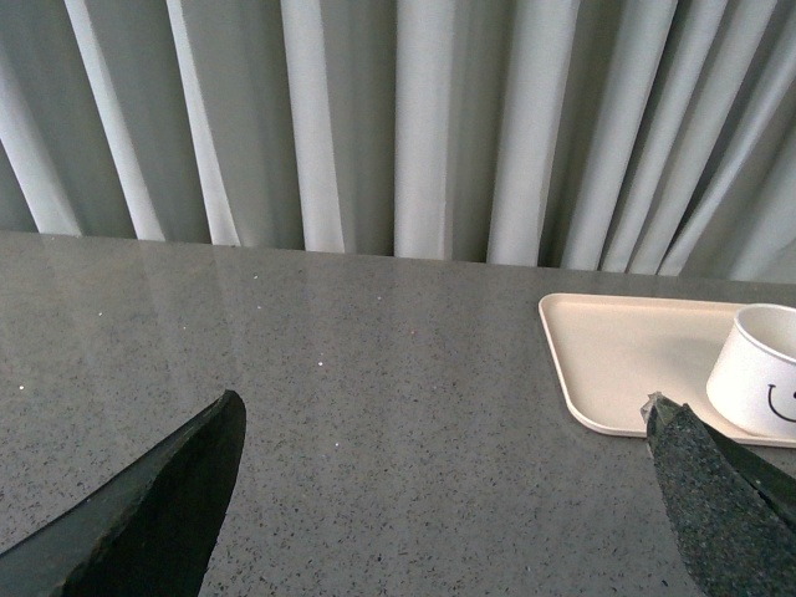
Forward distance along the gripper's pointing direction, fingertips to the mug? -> ~243 mm.
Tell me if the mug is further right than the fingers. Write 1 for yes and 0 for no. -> 1
